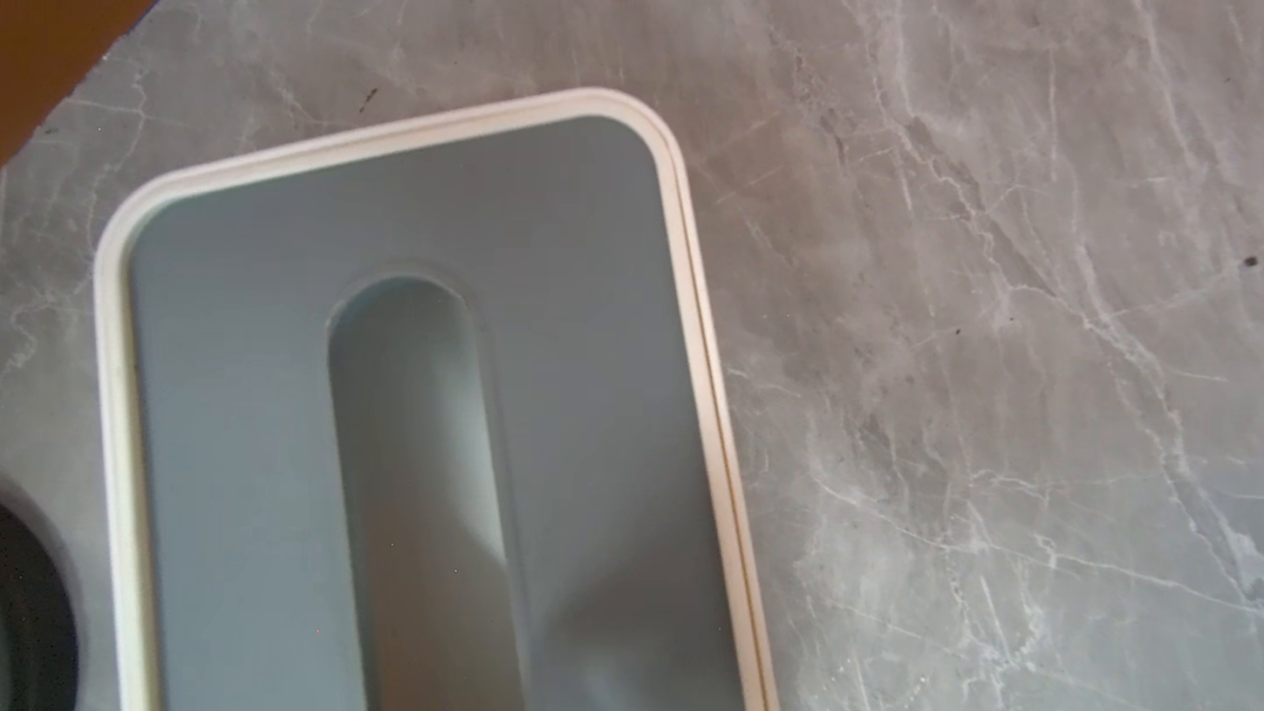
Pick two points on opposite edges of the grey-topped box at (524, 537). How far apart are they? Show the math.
True size ≈ 12.3 cm
Edge pixels: (113, 572), (747, 519)
Size in the image = √((747 − 113)² + (572 − 519)²) = 636 px
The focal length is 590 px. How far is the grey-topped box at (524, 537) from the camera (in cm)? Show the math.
Depth = focal length × true size / size in the image = 590 × 12.3 / 636 = 11.4 cm
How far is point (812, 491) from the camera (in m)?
0.169
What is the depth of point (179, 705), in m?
0.111
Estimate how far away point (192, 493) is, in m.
0.115
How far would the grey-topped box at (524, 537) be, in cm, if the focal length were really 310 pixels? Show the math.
Depth = focal length × true size / size in the image = 310 × 12.3 / 636 = 6.0 cm
